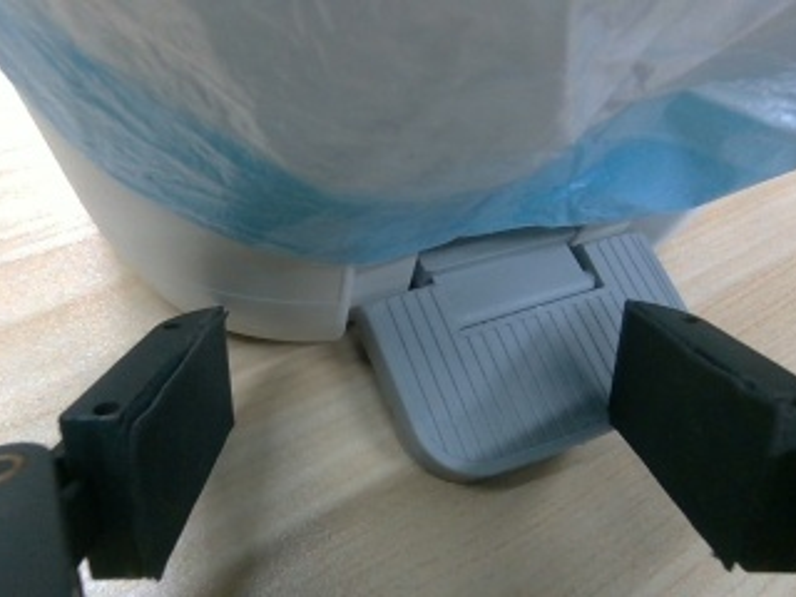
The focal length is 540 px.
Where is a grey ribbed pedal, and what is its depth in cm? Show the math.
Pixel: (491, 344)
Opposite edges: (387, 394), (670, 283)
Size in the image = √((670 − 387)² + (394 − 283)²) = 304 px
True size ≈ 6.3 cm
Depth = focal length × true size / size in the image = 540 × 6.3 / 304 = 11.2 cm
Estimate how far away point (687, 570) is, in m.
0.103
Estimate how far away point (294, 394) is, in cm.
11.4
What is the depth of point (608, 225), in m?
0.119
